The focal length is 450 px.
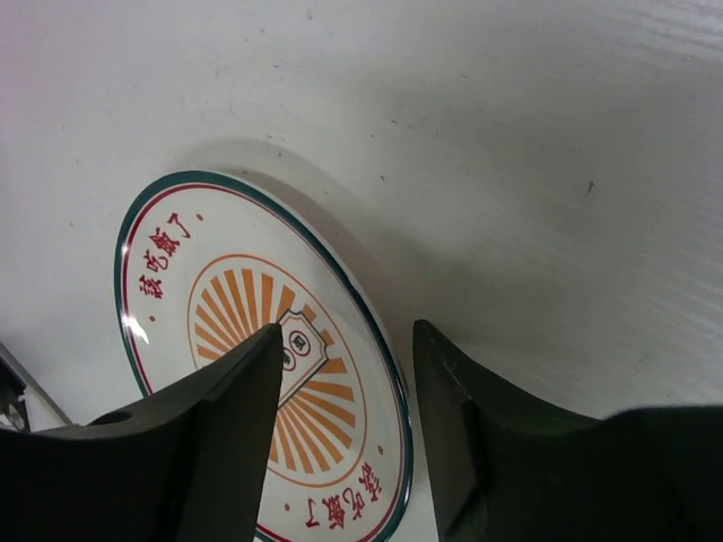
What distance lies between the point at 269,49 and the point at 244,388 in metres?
0.114

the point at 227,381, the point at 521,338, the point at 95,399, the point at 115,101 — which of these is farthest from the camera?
the point at 95,399

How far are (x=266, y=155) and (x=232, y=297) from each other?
0.067m

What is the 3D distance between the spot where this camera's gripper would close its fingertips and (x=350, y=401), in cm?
3.8

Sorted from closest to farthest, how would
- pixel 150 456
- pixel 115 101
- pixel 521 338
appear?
pixel 150 456 < pixel 521 338 < pixel 115 101

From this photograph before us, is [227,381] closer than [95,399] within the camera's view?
Yes

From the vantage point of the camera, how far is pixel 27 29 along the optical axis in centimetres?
23.8

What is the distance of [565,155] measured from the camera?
0.110 m

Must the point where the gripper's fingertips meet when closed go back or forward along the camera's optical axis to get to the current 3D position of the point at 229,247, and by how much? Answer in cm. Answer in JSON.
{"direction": "forward", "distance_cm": 3.9}

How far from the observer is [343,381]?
0.172 metres

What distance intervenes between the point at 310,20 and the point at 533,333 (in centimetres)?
11.8

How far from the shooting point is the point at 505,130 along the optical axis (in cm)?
11.6

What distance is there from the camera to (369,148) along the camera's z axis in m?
0.141

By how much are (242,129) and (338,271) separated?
73 mm

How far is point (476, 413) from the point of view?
0.243 feet

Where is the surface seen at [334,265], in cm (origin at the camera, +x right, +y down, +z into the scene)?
(-0.9, -0.3, 14.0)

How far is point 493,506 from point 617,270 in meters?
0.074

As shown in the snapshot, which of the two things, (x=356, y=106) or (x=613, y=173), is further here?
(x=356, y=106)

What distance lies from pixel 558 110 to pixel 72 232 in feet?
0.946

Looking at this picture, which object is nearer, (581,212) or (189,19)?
(581,212)

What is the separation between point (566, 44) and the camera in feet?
0.337

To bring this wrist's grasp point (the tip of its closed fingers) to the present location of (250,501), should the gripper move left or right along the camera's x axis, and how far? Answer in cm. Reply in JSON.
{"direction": "left", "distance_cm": 2.2}

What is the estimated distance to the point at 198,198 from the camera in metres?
0.178

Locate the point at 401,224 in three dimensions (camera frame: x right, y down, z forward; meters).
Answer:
(0.012, -0.016, 0.142)

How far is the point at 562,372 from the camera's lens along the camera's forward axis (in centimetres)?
12.6

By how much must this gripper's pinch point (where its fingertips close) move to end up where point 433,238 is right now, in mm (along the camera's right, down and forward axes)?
(27, -30, -12)

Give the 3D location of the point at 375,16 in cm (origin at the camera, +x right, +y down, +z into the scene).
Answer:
(0.3, -7.4, 12.7)
